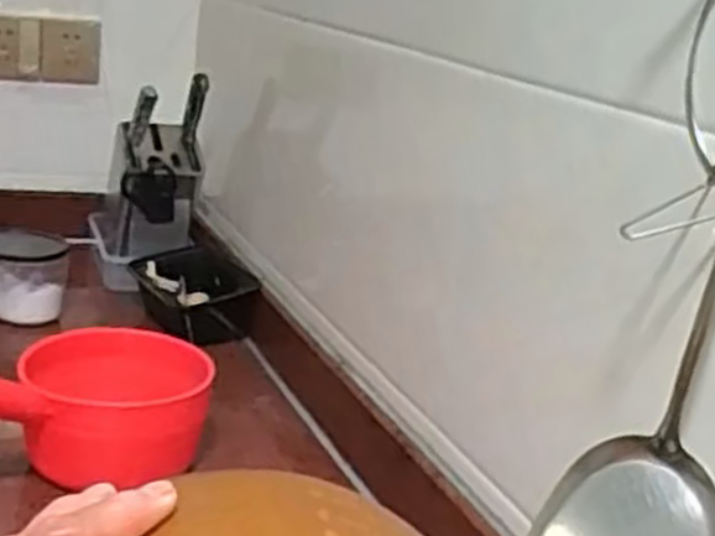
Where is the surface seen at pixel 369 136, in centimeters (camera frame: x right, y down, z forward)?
(1.8, -20.2, 146.9)

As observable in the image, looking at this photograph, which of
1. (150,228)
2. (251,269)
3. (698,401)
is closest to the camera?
(698,401)

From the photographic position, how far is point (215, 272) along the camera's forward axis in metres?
1.306

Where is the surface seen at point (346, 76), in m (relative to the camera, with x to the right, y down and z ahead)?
(-0.016, -0.284, 1.408)

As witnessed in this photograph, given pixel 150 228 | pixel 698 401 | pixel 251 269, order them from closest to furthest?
1. pixel 698 401
2. pixel 251 269
3. pixel 150 228

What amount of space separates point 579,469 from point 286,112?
40.30 inches

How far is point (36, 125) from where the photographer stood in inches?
61.48

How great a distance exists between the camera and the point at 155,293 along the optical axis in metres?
1.284

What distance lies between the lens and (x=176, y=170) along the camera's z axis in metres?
1.378

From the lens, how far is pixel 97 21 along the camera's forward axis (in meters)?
1.539

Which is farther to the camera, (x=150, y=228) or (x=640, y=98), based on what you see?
(x=150, y=228)

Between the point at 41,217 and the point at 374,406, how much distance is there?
863mm

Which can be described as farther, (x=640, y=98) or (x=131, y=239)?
(x=131, y=239)

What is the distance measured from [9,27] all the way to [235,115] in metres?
0.399

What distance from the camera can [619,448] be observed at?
21.12 inches

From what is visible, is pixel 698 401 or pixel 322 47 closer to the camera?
pixel 698 401

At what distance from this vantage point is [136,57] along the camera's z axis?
1.543m

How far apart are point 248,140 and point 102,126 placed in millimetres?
251

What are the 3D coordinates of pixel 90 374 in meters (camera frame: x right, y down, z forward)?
(-0.266, 0.106, 0.950)

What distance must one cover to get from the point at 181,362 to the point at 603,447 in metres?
0.500

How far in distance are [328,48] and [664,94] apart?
0.869 meters

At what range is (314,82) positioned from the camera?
1421 millimetres

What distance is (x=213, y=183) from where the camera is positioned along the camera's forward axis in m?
1.589
